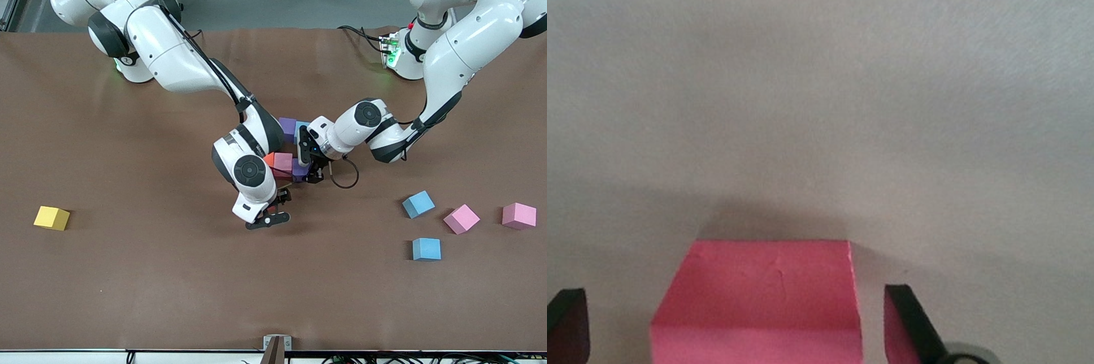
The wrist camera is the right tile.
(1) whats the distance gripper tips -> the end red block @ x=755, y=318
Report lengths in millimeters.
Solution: 26 millimeters
